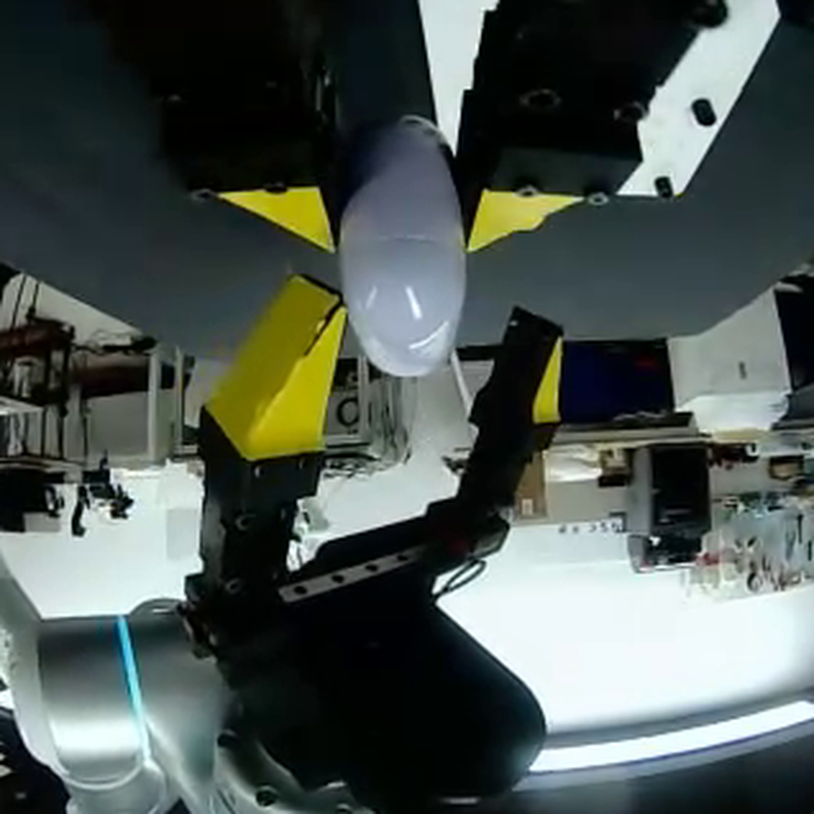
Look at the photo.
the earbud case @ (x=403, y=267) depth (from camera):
9.6 cm.
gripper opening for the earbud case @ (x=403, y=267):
2.4 cm.
